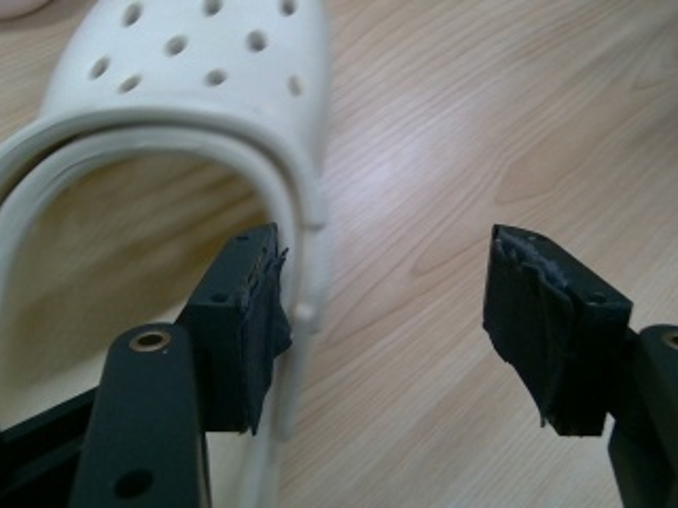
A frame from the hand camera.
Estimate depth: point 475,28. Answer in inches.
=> 10.3 inches.
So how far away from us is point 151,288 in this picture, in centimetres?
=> 18.1 centimetres.
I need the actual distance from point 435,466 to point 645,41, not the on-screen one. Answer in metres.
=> 0.284 metres.
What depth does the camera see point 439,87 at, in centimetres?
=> 24.2 centimetres.
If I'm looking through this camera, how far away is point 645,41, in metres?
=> 0.283 metres.
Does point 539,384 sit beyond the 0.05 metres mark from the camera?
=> Yes.
